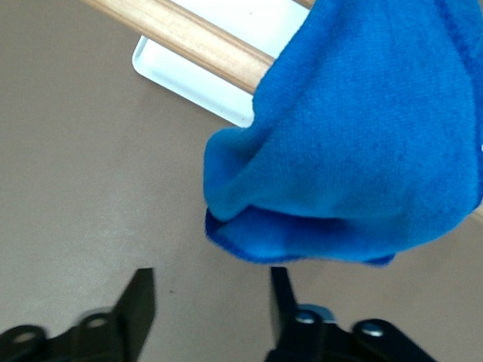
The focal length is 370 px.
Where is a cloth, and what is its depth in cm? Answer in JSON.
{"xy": [376, 123], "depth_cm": 10.9}
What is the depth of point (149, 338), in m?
0.29
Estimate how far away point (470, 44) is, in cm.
11.9
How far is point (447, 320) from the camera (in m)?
0.28
